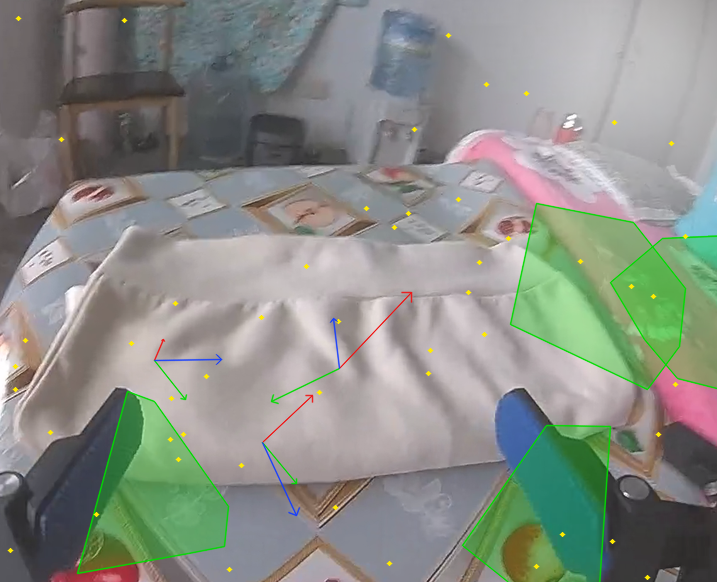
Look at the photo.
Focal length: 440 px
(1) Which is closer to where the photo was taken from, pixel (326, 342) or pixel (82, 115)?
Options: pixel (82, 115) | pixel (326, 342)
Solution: pixel (326, 342)
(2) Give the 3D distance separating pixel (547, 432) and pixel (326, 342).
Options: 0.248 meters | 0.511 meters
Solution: 0.248 meters
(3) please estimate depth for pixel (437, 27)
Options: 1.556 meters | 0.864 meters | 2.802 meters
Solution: 1.556 meters
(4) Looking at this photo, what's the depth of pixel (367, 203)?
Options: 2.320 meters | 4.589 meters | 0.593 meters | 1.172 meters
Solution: 0.593 meters
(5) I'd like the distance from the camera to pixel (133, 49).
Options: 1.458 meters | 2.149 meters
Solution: 1.458 meters
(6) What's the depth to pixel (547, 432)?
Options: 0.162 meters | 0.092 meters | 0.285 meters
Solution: 0.092 meters
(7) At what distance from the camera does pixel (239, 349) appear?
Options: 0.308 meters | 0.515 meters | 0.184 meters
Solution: 0.308 meters
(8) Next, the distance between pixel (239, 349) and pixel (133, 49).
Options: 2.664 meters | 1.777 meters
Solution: 1.777 meters
